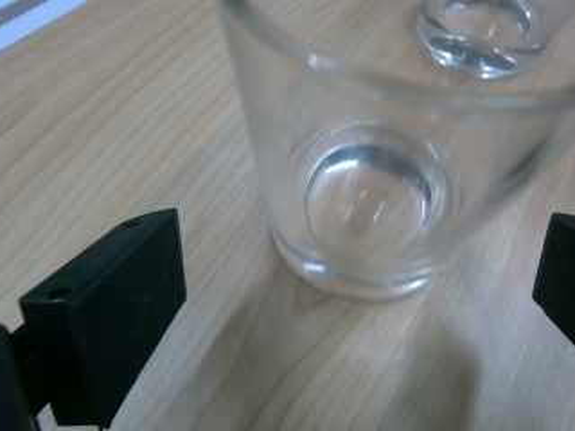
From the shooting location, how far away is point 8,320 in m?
0.12

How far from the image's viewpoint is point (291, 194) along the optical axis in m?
0.14

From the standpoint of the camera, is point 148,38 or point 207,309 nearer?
point 207,309

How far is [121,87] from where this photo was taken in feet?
0.55

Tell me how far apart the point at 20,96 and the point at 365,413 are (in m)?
0.17

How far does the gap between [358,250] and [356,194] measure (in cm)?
2.1

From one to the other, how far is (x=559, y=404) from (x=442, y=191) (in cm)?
7.2

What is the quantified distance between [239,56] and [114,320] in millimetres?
134

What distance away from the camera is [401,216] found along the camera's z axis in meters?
0.13

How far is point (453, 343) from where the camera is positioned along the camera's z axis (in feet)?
0.37

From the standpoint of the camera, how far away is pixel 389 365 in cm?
10.9

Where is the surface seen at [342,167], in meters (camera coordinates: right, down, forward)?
(0.020, -0.017, 0.140)

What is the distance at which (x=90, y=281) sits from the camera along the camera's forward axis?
0.07 meters

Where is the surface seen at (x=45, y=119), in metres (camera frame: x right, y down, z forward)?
(-0.093, -0.037, 0.159)

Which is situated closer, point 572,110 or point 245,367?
point 245,367

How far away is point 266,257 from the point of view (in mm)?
127

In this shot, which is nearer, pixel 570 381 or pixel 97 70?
pixel 570 381

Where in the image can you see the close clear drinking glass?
[410,162]
